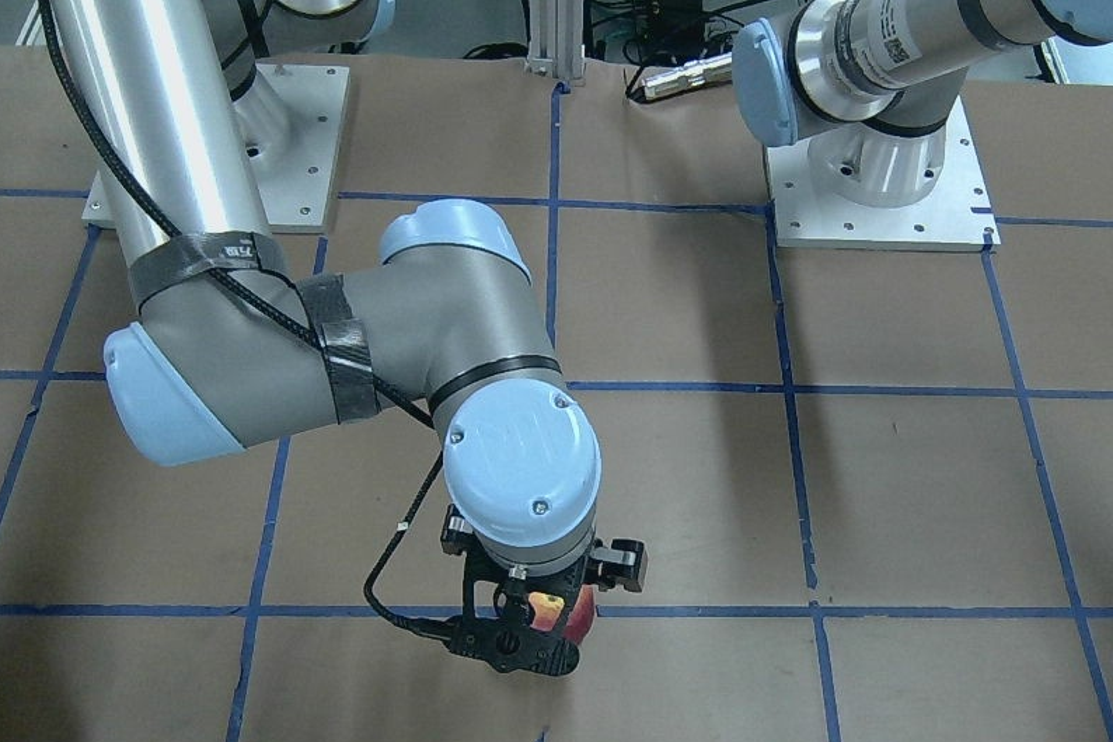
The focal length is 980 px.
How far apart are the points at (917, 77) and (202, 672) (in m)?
0.763
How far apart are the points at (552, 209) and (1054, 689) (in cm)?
70.0
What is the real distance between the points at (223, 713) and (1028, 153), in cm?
105.4
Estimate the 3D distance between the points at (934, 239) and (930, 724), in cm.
54.2
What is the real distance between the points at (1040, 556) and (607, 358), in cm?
45.4
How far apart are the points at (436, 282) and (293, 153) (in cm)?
67.8
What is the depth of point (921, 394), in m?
0.987
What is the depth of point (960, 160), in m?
1.140
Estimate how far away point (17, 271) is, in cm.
101.2
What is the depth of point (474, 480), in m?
0.473
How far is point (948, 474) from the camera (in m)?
0.944
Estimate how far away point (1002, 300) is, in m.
1.050
